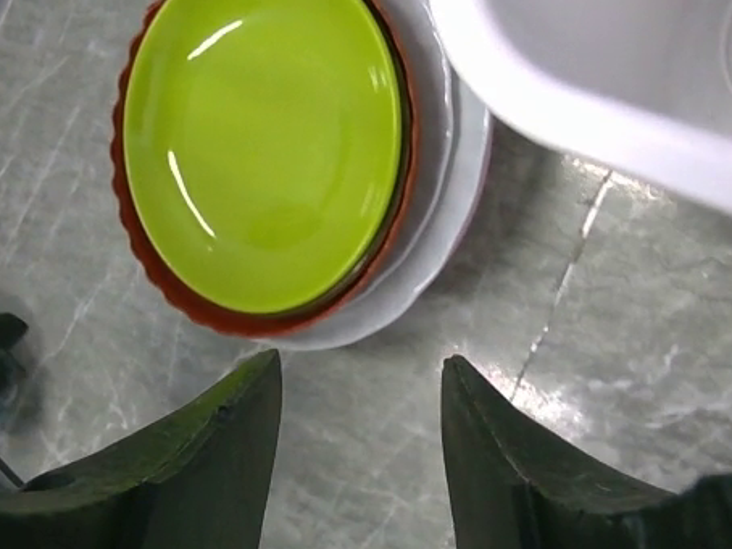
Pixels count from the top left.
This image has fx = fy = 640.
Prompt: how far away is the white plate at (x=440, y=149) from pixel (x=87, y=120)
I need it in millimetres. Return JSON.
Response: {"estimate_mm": 321}

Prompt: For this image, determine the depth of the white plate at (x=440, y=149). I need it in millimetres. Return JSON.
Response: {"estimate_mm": 250}

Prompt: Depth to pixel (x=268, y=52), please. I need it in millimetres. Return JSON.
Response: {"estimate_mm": 279}

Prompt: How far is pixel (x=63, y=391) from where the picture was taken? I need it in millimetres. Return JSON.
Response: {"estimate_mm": 495}

